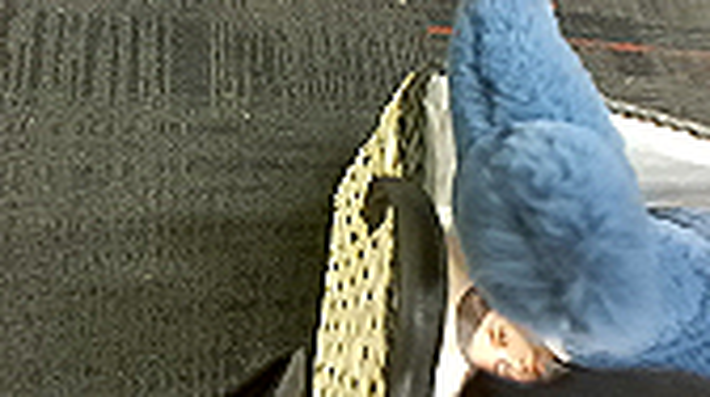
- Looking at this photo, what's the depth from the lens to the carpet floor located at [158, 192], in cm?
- 30.7 centimeters.
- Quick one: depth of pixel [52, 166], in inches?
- 11.5 inches.
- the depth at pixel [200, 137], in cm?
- 33.1 centimeters.
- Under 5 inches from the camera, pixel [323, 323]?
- Nope.
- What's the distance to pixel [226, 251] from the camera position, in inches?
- 12.1 inches.
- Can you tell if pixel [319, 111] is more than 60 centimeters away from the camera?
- Nope.
